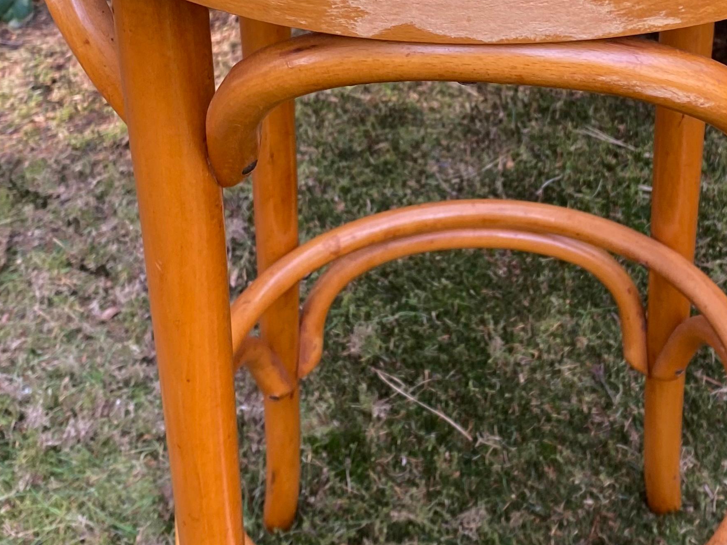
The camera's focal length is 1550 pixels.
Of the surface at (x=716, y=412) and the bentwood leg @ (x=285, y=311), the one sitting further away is the surface at (x=716, y=412).
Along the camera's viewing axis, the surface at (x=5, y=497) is four feet out.
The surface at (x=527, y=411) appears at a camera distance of four feet.
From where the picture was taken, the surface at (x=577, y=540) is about four feet away.
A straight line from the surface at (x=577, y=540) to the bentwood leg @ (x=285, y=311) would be one foot long.
